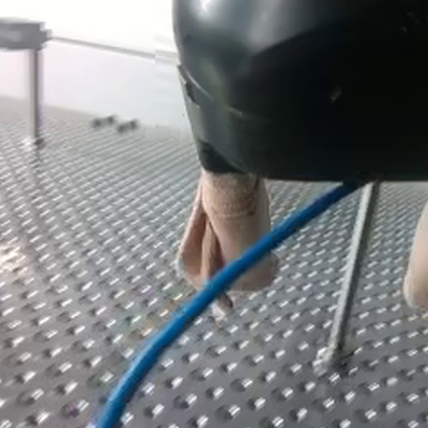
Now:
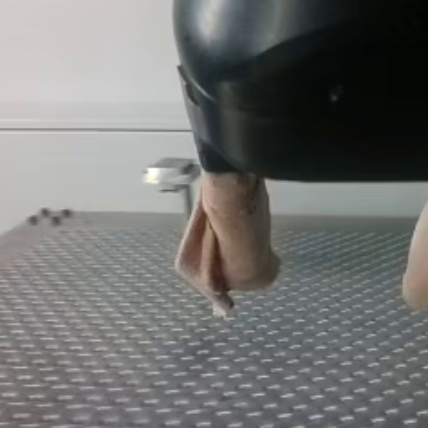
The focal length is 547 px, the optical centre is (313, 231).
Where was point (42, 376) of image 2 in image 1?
out of view
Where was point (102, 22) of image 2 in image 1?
out of view
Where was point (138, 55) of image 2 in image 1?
out of view
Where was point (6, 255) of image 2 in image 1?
out of view
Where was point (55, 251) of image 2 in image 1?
out of view
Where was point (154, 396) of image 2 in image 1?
out of view
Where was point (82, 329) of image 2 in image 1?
out of view
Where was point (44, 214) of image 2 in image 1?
out of view
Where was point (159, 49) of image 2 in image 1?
out of view
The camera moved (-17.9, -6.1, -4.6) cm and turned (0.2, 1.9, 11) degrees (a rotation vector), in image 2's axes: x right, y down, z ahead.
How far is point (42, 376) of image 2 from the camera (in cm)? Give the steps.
Match in image 1: out of view, so can't triangulate
Depth by eye ≈ 40.5 cm
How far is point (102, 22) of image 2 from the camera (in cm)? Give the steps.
Match in image 1: out of view, so can't triangulate
Depth by eye ≈ 123.4 cm
